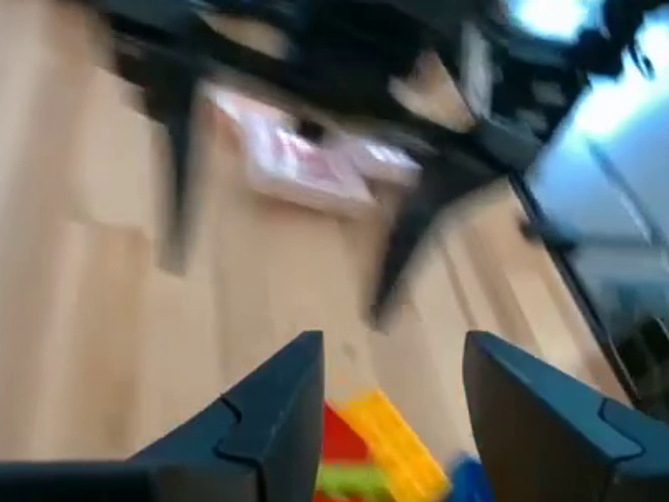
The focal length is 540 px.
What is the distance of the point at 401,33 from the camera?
7.92 inches

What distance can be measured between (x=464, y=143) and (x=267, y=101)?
85mm

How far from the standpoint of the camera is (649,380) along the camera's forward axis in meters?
0.345

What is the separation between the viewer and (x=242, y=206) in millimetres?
384

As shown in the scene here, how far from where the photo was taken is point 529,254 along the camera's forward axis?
43.4cm

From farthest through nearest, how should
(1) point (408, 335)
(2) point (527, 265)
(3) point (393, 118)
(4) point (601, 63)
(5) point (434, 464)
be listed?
(4) point (601, 63) → (2) point (527, 265) → (1) point (408, 335) → (5) point (434, 464) → (3) point (393, 118)

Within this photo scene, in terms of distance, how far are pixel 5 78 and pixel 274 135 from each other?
206mm

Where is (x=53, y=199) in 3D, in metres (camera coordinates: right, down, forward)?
(-0.177, -0.032, 0.345)

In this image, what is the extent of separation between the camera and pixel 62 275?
1.019ft

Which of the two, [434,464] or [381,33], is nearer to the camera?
[381,33]

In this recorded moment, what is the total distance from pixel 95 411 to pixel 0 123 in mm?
228

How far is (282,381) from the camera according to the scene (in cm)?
8.0

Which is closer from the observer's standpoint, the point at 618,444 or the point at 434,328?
the point at 618,444

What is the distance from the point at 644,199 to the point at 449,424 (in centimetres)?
217.7

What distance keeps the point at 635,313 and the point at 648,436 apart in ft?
1.130

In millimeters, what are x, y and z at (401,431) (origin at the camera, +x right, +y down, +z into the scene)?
(35, 95, 278)

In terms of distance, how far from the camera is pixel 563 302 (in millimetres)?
408

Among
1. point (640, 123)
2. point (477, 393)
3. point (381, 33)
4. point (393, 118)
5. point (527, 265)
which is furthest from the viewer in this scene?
point (640, 123)

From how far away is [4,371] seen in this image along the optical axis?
0.268 m

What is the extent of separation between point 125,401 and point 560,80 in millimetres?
644

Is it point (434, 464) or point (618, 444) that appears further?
point (434, 464)

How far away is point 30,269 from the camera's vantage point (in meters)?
0.308

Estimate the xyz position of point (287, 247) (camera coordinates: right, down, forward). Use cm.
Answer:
(-3.2, -0.2, 37.0)
